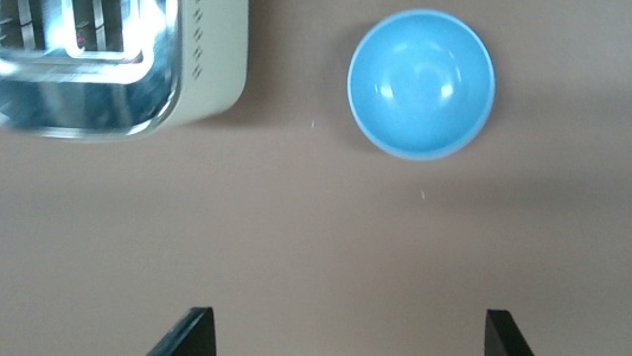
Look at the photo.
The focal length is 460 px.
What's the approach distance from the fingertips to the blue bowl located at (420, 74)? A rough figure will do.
Looking down the gripper's axis, the fingertips are behind the blue bowl by 12 inches.
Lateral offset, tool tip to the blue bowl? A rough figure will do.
I need to move sideways to line up with the blue bowl, and the move is 2 inches right.
